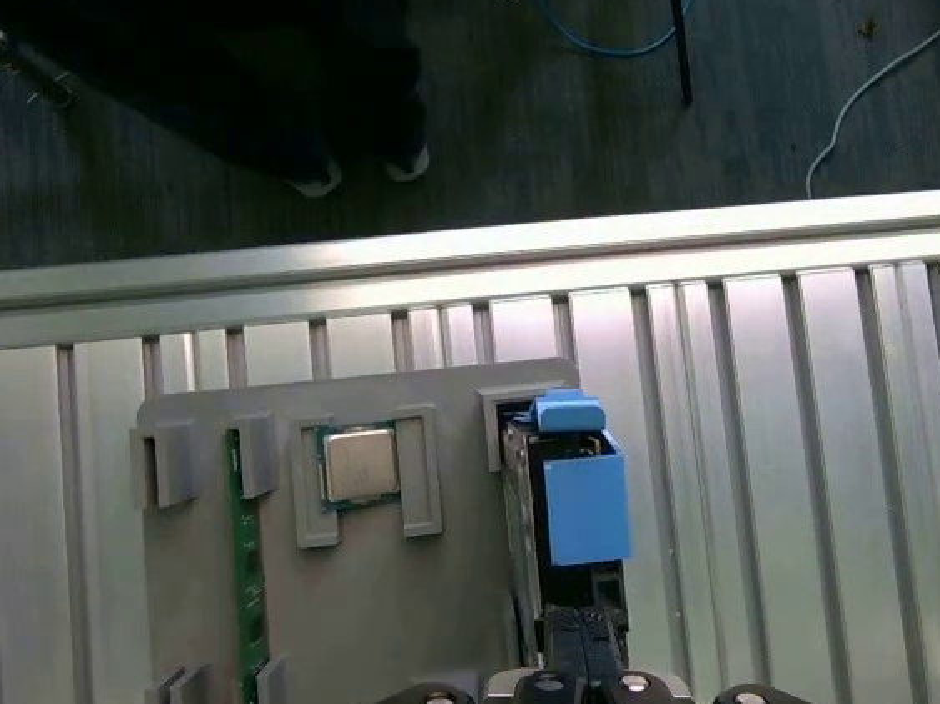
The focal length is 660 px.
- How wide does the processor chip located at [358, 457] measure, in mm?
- 31 millimetres.
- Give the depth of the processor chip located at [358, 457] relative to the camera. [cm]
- 29.6 centimetres.
